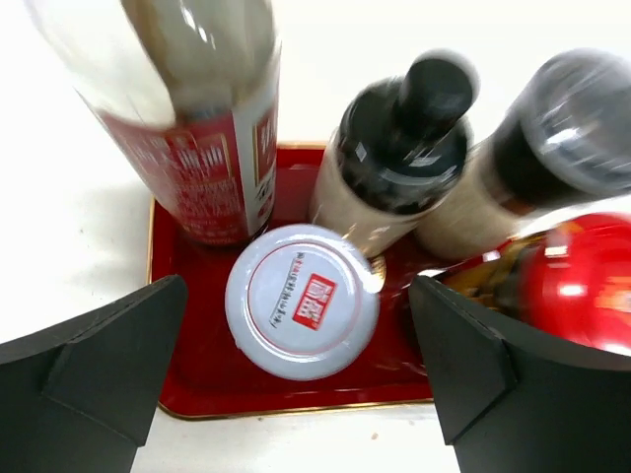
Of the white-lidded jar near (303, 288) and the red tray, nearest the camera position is the white-lidded jar.
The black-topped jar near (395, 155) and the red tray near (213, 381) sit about 16.8 cm from each other.
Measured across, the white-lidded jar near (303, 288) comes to 6.2 cm.
